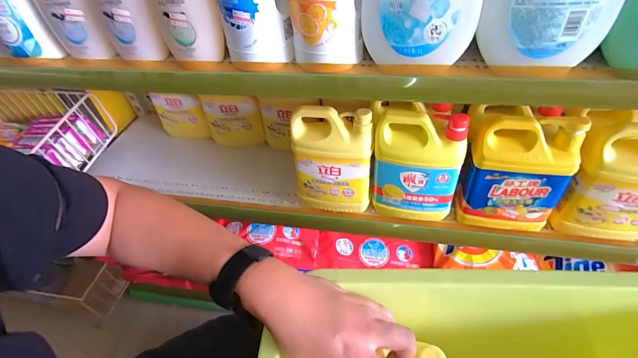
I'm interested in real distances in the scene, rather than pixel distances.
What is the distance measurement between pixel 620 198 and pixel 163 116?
962 millimetres

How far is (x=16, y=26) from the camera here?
20.14 inches

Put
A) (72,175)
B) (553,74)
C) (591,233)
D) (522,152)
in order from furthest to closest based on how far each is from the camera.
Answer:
(591,233), (522,152), (553,74), (72,175)

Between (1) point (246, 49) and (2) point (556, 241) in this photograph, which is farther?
(2) point (556, 241)

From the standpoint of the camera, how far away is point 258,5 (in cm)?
41.8

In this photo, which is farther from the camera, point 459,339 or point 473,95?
point 459,339

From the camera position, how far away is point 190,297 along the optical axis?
3.347 feet

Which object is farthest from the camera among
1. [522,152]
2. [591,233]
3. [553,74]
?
[591,233]

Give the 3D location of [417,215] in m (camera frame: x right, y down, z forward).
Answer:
(0.186, 0.070, 0.632)

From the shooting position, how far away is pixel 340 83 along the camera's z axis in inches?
17.90

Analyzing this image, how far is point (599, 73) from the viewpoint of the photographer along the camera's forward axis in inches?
15.47

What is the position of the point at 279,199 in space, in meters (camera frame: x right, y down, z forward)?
(-0.085, 0.044, 0.724)

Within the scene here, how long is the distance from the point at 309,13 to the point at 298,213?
40.5cm

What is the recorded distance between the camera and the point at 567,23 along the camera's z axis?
14.38 inches

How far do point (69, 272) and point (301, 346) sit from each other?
1.141m

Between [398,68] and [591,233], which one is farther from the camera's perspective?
[591,233]

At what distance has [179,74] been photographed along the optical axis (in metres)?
0.497

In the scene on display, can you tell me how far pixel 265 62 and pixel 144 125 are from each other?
2.301 ft

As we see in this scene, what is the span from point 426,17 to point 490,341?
499mm

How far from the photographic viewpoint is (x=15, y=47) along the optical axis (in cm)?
52.9

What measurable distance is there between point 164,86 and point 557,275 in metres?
0.562

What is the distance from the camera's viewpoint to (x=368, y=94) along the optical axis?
0.457 meters

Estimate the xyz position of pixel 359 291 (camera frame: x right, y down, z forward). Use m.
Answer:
(0.043, 0.121, 0.358)
